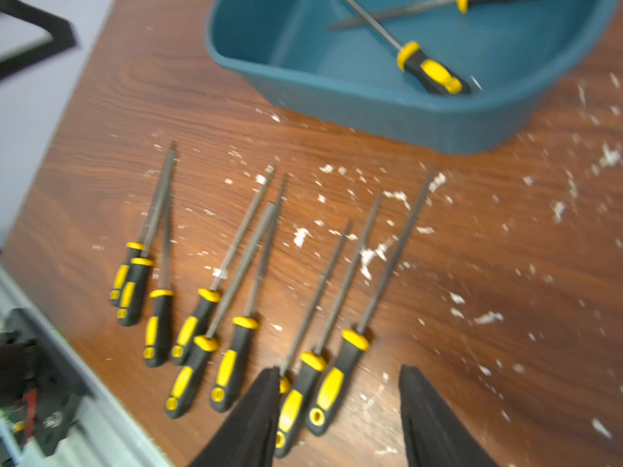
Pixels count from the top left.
Guess how far the teal storage box at [367, 109] is from the lens.
[A] 152 mm
[B] 101 mm
[A]
Has the spot at pixel [73, 269] got more than 870 mm of space between it and the camera?
[A] Yes
[B] No
[B]
Which is at less depth: the spot at pixel [300, 216] or the spot at pixel [548, 365]?
[A] the spot at pixel [300, 216]
[B] the spot at pixel [548, 365]
[B]
Estimate depth: the spot at pixel [590, 248].
[A] 32 mm
[B] 132 mm
[C] 65 mm
[B]
Is the separation between the spot at pixel [491, 277] and the camera under 75 mm?
[A] No
[B] Yes
[A]
i need the depth for the spot at pixel [314, 297]
[A] 40 mm
[B] 19 mm
[C] 88 mm
[D] 193 mm
[D]
